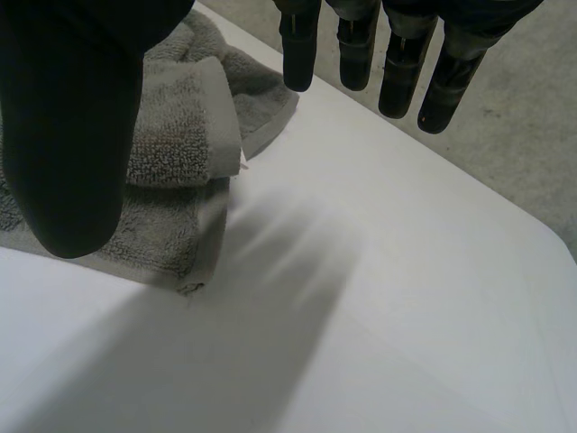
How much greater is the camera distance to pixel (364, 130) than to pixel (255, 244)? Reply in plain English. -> by 13.4 inches
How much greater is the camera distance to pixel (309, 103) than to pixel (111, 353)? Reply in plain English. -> by 16.0 inches
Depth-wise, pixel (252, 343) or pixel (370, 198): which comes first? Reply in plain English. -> Pixel (252, 343) is in front.
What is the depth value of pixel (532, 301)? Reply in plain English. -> Maybe 14.7 inches.
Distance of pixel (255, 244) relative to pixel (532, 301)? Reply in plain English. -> 12.6 inches
